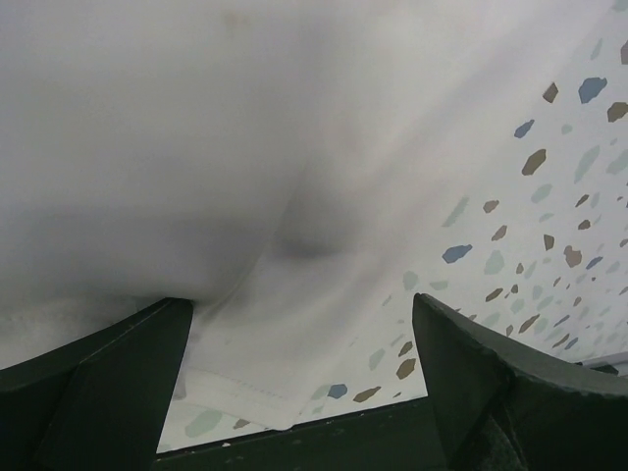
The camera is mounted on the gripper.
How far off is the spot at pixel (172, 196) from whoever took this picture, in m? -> I'd estimate 0.129 m.
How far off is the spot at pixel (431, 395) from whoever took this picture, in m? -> I'd estimate 0.124 m.
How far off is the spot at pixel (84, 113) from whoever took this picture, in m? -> I'd estimate 0.107 m.
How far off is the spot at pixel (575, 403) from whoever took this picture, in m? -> I'd estimate 0.055 m.
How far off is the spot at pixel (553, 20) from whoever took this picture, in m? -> I'd estimate 0.154 m.
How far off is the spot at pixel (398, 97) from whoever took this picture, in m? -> I'd estimate 0.144 m.
